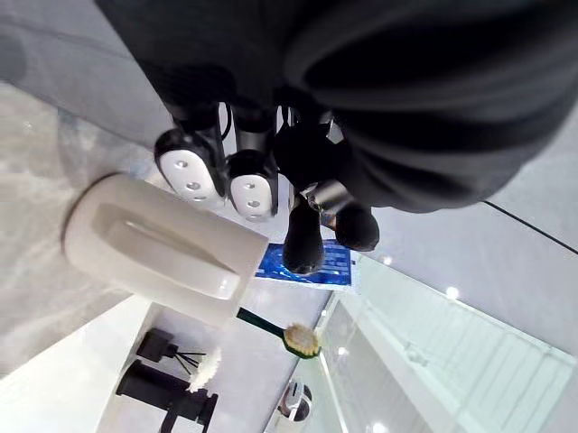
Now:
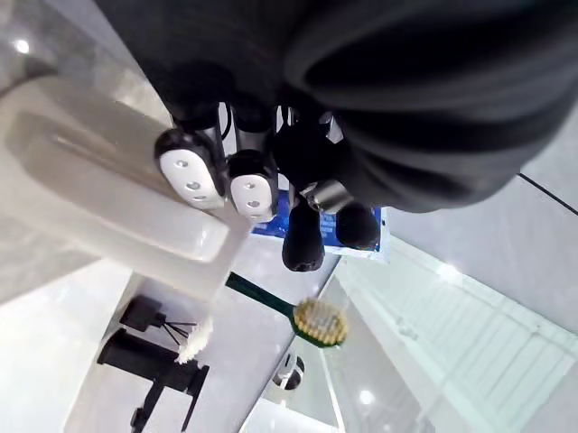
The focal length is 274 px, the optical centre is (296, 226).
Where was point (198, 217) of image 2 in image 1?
[221, 270]
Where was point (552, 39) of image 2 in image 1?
on the gripper
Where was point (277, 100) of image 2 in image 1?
on the gripper
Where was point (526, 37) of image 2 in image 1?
on the gripper
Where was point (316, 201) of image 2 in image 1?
on the gripper
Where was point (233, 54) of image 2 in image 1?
on the gripper
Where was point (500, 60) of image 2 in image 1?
on the gripper
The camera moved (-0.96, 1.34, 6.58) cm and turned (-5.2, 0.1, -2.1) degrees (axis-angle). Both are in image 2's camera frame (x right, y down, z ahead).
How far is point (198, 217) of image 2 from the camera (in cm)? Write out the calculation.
Match in image 1: (221, 270)
Lens distortion: small
With the camera's turn undone = (221, 270) rotated by (5.2, -0.1, 2.1) degrees = (220, 242)
Shift in y = 242 - 217 = 25 px
Pixels from centre = 242 - 226 = 16 px
Depth = (focal length × move down - pixels from centre × move ahead) / shift = (274 × 1.34 - 16 × 6.58) / 25 = (367.16 - 105.28) / 25 = 261.88 / 25 = 10.5 cm
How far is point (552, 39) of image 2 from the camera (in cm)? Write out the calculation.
Match in image 1: it moves with the camera, so can't triangulate
Depth by eye ≈ 3.4 cm
